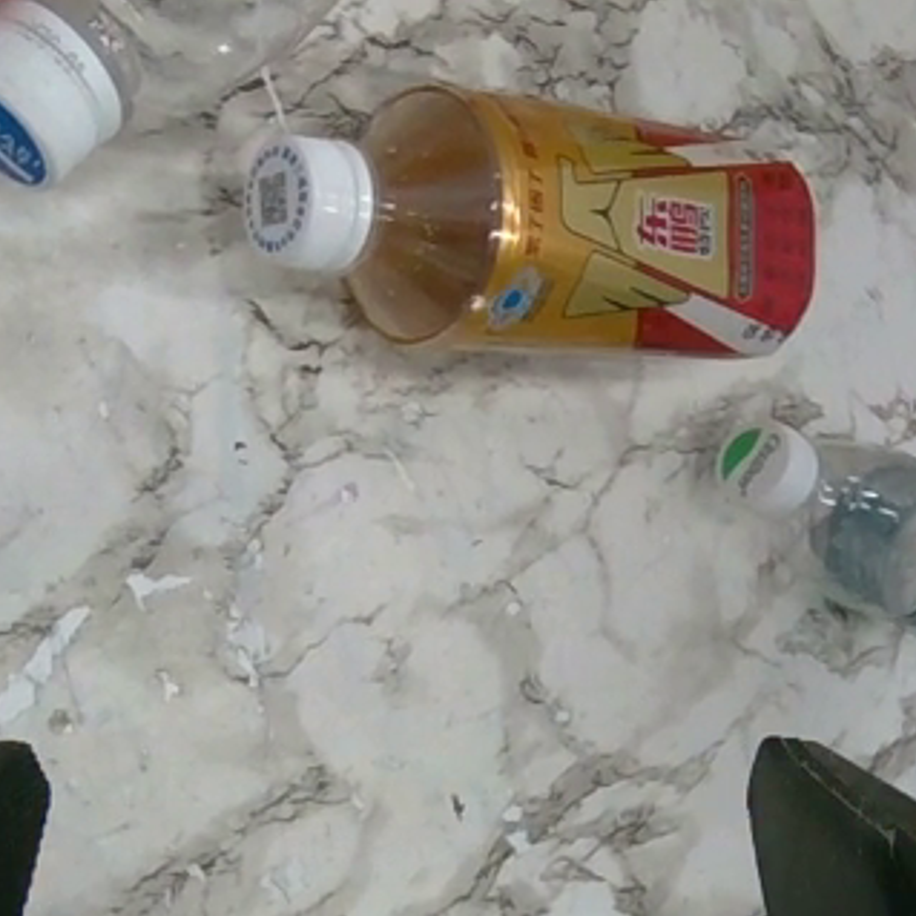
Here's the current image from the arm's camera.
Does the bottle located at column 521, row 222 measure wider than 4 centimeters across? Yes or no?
yes
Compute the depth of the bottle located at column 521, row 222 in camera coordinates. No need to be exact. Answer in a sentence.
It's roughly 30 centimeters from the lens.
